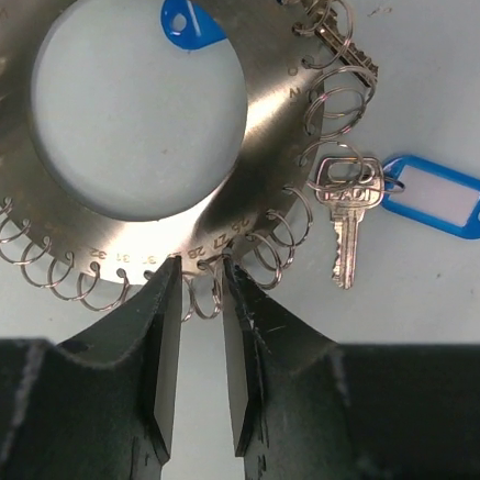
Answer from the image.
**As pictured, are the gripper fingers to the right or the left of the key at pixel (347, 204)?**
left

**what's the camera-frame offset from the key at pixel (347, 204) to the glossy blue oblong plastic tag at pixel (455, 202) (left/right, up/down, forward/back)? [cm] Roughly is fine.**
right 4 / up 0 / back 0

